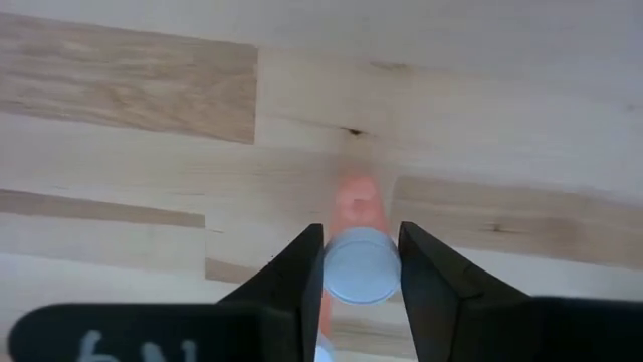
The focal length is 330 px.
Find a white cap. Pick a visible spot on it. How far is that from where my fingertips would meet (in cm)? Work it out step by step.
Where the fingertips would meet: at (356, 238), depth ≈ 10.9 cm
White cap: at (363, 266), depth ≈ 9.6 cm
Forward = object depth − fingertip depth = 9.6 − 10.9 = -1.3 cm
Right of the fingertips ≈ 0.1 cm
Down from the fingertips ≈ 0.6 cm
Total distance = √(forward² + right² + down²) = √((-1.3)² + 0.1² + 0.6²) = 1.4 cm
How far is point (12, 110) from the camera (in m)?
0.17
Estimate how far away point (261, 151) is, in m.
0.17
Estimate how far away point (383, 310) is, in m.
0.20
